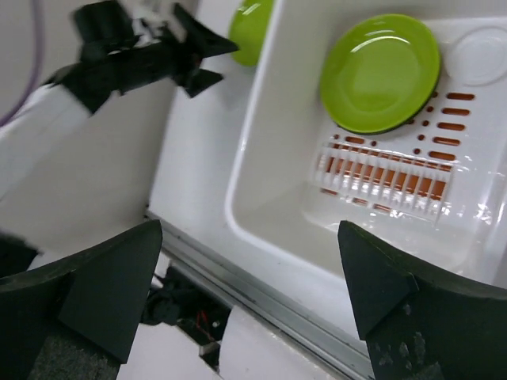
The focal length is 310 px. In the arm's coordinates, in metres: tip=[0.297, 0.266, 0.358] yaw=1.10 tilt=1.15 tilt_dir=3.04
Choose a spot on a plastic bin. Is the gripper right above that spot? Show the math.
Plastic bin: at (421, 184)
Spot straight below the gripper: (413, 233)
Gap right in the picture ≈ 0.014 m
Gap up in the picture ≈ 0.060 m
Picture right, in the arm's axes = (cos(yaw), sin(yaw)) = (cos(1.10), sin(1.10)) = (0.454, 0.891)
Picture up, in the arm's axes = (-sin(yaw), cos(yaw)) = (-0.891, 0.454)
Move = gap right × picture right + gap up × picture up = 0.014 × (0.454, 0.891) + 0.060 × (-0.891, 0.454) = (-0.047, 0.040) m
Goal = tip + move = (0.297, 0.266) + (-0.047, 0.040) = (0.250, 0.306) m
Length of the move = √((-0.047)² + 0.040²) = 0.062 m
Lined up (within 0.02 m)? 0.062 ≥ 0.02, so no
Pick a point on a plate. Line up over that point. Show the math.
Plate: at (379, 78)
Spot straight below the gripper: (413, 233)
Gap right in the picture ≈ -0.020 m
Gap up in the picture ≈ 0.198 m
Picture right, in the arm's axes = (cos(yaw), sin(yaw)) = (cos(1.10), sin(1.10)) = (0.454, 0.891)
Picture up, in the arm's axes = (-sin(yaw), cos(yaw)) = (-0.891, 0.454)
Move = gap right × picture right + gap up × picture up = -0.020 × (0.454, 0.891) + 0.198 × (-0.891, 0.454) = (-0.185, 0.072) m
Goal = tip + move = (0.297, 0.266) + (-0.185, 0.072) = (0.112, 0.338) m
Length of the move = √((-0.185)² + 0.072²) = 0.199 m
Lined up before the move (within 0.02 m)? 0.199 ≥ 0.02, so no
